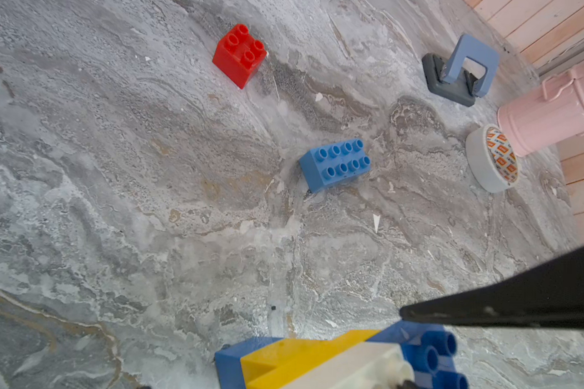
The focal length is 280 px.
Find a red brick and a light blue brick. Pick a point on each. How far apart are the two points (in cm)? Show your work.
Red brick: pixel (239, 55), depth ≈ 22.4 cm
Light blue brick: pixel (335, 164), depth ≈ 24.6 cm
Difference across the image ≈ 11.3 cm
Depth difference = 24.6 - 22.4 = 2.2 cm
Distance = √(difference across the image² + depth difference²) = √(11.3² + 2.2²) = 11.5 cm
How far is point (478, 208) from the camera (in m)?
0.377
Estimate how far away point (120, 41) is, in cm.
20.0
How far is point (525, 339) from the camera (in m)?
0.358
